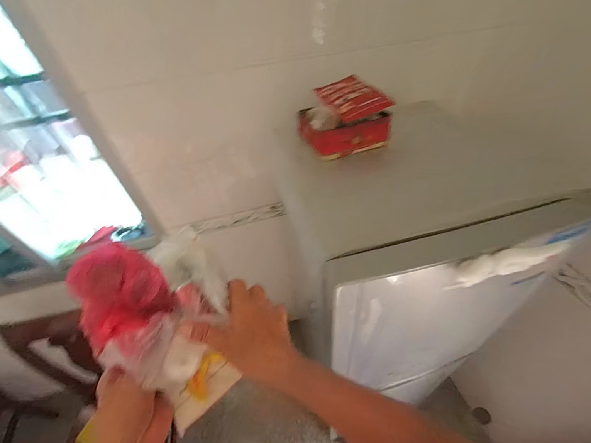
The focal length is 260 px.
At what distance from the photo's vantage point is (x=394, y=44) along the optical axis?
858 mm

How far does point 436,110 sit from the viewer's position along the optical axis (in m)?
0.836

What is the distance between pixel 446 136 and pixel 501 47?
0.238 meters

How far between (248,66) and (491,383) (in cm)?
172.4

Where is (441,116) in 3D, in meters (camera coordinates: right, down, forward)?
(0.459, -0.330, 0.825)

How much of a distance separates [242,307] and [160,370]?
9.2 cm

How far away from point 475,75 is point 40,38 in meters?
1.077

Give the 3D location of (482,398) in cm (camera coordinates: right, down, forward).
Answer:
(93.0, 88.3, 129.9)

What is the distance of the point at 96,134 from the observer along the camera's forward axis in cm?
73.9

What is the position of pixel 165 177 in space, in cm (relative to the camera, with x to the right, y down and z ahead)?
(-44.7, -15.0, 89.8)

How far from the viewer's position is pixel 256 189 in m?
1.049

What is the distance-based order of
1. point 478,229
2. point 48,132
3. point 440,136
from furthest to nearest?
point 48,132, point 440,136, point 478,229

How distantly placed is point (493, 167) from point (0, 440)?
2.185 m

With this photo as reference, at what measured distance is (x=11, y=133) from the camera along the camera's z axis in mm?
907

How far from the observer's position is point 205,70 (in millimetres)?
768

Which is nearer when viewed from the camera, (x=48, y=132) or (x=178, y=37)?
(x=178, y=37)

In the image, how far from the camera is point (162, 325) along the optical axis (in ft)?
0.838

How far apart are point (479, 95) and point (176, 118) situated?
889 millimetres

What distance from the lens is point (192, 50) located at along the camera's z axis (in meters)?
0.724

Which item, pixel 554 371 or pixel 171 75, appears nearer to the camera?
pixel 171 75

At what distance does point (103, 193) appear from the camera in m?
1.251

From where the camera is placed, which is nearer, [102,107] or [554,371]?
[102,107]

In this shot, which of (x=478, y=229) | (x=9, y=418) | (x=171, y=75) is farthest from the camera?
(x=9, y=418)
